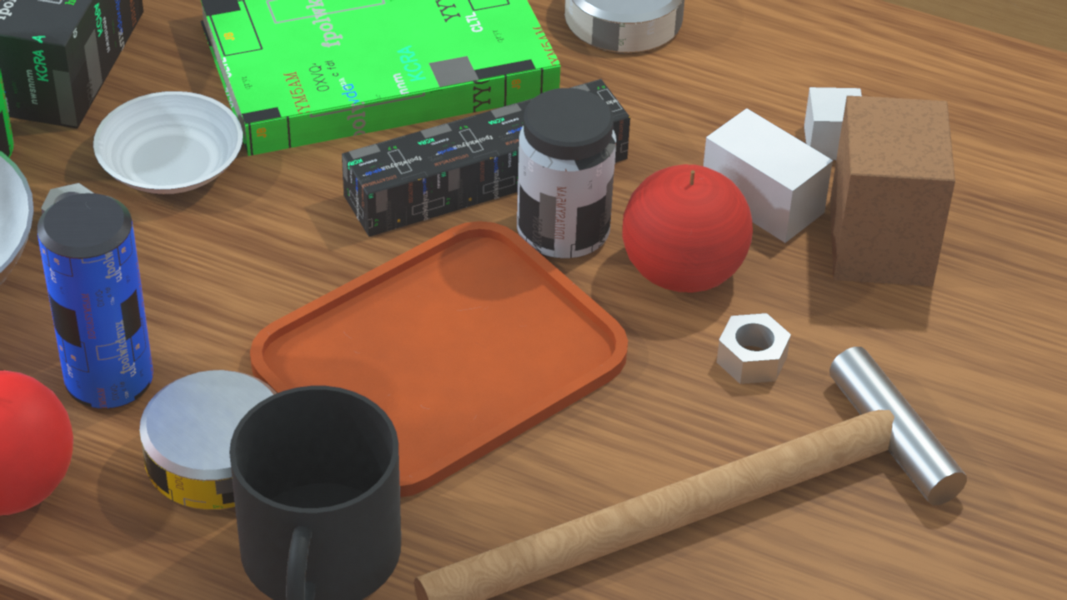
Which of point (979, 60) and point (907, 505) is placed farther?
point (979, 60)

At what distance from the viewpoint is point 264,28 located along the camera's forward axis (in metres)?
1.576

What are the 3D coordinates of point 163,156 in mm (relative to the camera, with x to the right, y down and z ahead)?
(-247, -96, 1516)

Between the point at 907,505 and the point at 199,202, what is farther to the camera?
the point at 199,202

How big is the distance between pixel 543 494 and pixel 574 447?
0.042 m

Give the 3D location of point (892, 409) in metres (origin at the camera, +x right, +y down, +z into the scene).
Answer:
(0.212, 0.065, 1.341)

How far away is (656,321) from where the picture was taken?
4.672ft

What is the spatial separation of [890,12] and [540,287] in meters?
0.388

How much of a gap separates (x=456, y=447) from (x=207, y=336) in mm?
181

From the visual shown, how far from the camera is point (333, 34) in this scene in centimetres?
157.4

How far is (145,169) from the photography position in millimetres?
1506

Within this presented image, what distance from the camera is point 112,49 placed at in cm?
158.0

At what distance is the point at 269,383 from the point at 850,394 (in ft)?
1.146

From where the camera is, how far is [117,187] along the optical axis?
1.499 m

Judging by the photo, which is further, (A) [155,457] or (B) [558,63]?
(B) [558,63]

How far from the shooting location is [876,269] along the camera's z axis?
1444 mm

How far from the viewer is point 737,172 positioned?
4.840ft
